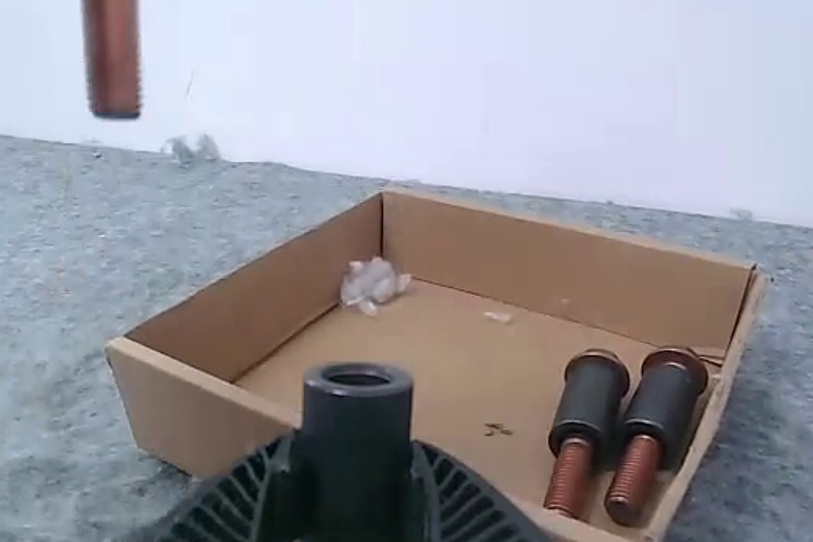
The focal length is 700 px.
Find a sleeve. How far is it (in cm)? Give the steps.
Pixel: (355, 458)
Endpoints: (314, 476), (409, 478)
Apparent span = √((409 - 314)² + (478 - 476)²) = 95 px
Actual span ≈ 1.7 cm
Depth = focal length × actual span / apparent span = 700 × 1.7 / 95 = 12.5 cm
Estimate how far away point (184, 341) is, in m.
0.244
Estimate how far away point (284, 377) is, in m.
0.272
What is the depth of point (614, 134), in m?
0.408
